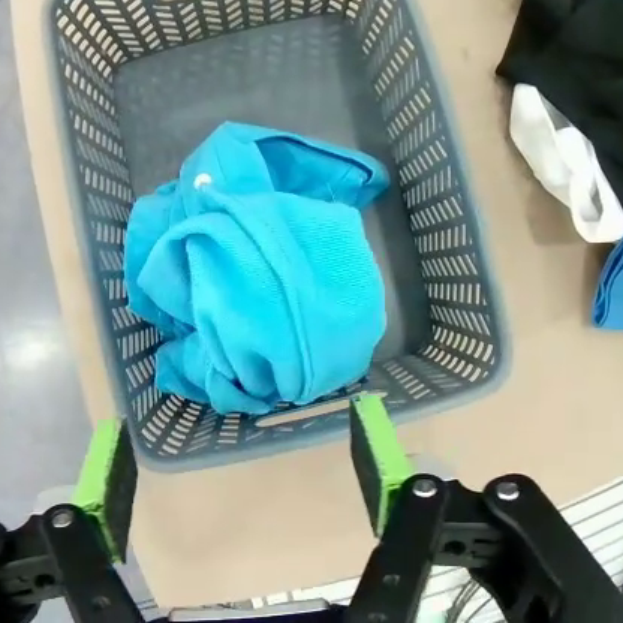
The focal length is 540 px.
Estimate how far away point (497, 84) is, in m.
0.405
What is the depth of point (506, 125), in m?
0.404
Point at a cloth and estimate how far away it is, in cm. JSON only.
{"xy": [250, 267], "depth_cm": 25.1}
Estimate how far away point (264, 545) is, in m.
0.409
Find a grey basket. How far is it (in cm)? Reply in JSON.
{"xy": [315, 47], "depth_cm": 40.8}
